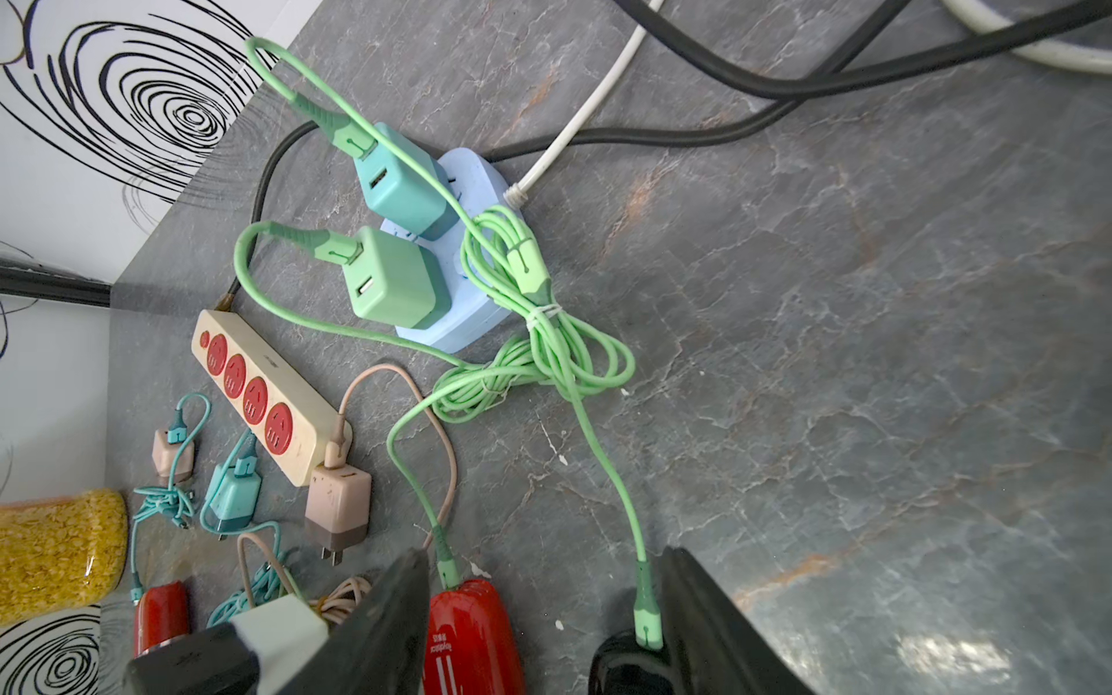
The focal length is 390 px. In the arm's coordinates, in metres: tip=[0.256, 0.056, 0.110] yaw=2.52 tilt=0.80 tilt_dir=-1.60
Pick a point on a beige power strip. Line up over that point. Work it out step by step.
Beige power strip: at (280, 406)
Where the gripper would land: (655, 496)
Error right in the image ≈ -0.278 m
Error up in the image ≈ 0.039 m
Image right, in the arm's axes = (cos(yaw), sin(yaw)) = (cos(2.52), sin(2.52)) = (-0.813, 0.582)
Image up, in the arm's axes = (-sin(yaw), cos(yaw)) = (-0.582, -0.813)
Move = error right × image right + error up × image up = -0.278 × (-0.813, 0.582) + 0.039 × (-0.582, -0.813) = (0.203, -0.194) m
New position = tip + move = (0.256, 0.056) + (0.203, -0.194) = (0.459, -0.138) m
Distance to move = √(0.203² + (-0.194)²) = 0.281 m
Lined up already (within 0.02 m)? 0.281 ≥ 0.02, so no
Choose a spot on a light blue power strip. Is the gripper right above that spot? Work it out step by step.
Light blue power strip: at (476, 184)
Where the gripper would land: (655, 496)
Error right in the image ≈ -0.085 m
Error up in the image ≈ 0.155 m
Image right, in the arm's axes = (cos(yaw), sin(yaw)) = (cos(2.52), sin(2.52)) = (-0.813, 0.582)
Image up, in the arm's axes = (-sin(yaw), cos(yaw)) = (-0.582, -0.813)
Move = error right × image right + error up × image up = -0.085 × (-0.813, 0.582) + 0.155 × (-0.582, -0.813) = (-0.021, -0.175) m
New position = tip + move = (0.256, 0.056) + (-0.021, -0.175) = (0.235, -0.119) m
Distance to move = √((-0.021)² + (-0.175)²) = 0.176 m
Lined up (within 0.02 m)? 0.176 ≥ 0.02, so no
